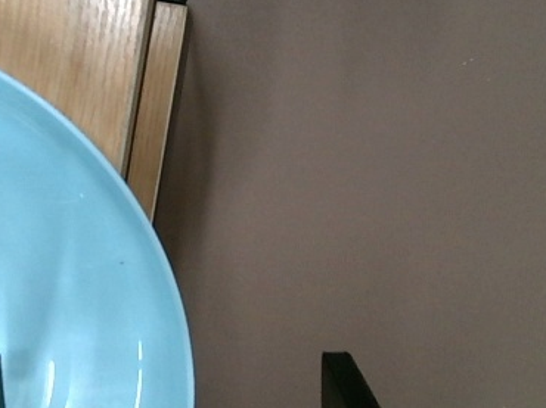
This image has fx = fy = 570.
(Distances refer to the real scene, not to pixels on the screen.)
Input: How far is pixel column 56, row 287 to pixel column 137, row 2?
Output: approx 7.8 centimeters
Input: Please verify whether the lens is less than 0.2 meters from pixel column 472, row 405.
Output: No.
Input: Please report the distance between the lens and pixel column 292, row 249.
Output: About 33.2 centimeters.
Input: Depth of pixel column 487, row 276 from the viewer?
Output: I'd estimate 34.6 centimeters.
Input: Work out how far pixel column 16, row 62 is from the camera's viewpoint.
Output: I'd say 14.1 centimeters.
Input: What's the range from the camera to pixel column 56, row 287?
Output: It's about 14.5 centimeters away.
